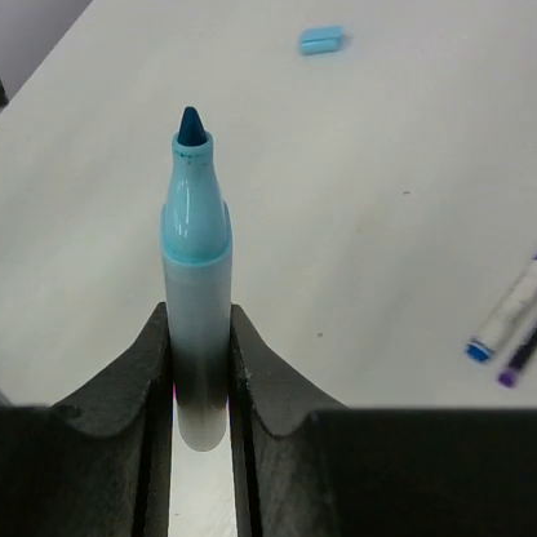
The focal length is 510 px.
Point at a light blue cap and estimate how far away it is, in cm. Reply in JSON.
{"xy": [322, 39], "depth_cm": 49.9}
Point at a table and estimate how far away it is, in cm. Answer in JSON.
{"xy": [416, 156], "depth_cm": 42.1}
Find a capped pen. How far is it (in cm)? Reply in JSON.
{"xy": [532, 282], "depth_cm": 33.8}
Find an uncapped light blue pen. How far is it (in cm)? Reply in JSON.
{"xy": [196, 233], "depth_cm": 9.2}
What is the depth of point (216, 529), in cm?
35.9
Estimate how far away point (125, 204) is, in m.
0.527
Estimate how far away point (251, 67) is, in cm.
54.1
